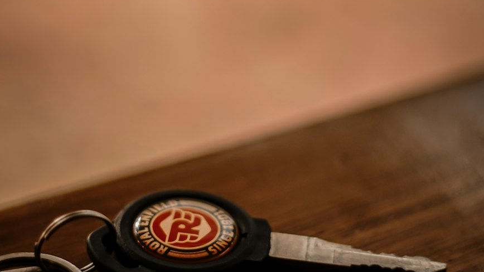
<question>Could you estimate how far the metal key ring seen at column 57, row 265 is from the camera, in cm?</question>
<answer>24.1 cm.</answer>
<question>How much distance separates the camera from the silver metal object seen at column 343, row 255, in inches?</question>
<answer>9.7 in.</answer>
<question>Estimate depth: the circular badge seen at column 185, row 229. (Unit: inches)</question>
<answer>9.8 in.</answer>
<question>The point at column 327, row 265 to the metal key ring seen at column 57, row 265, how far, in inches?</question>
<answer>2.4 in.</answer>
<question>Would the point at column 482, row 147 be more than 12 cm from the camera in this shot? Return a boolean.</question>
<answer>True</answer>
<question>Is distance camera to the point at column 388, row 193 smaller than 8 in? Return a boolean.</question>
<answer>False</answer>
